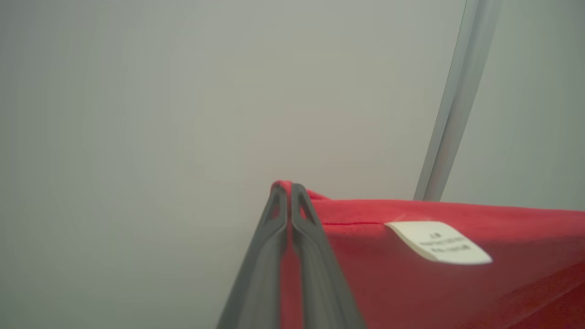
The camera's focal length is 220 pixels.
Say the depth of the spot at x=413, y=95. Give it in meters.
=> 0.380 m.
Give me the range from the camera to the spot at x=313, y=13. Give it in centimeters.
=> 30.7 cm.
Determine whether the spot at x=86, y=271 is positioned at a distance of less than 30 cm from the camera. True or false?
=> False.
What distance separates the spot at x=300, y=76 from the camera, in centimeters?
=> 33.4 cm.
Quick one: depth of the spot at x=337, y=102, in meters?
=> 0.359 m.
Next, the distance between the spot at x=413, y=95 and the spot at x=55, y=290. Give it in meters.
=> 0.727 m.
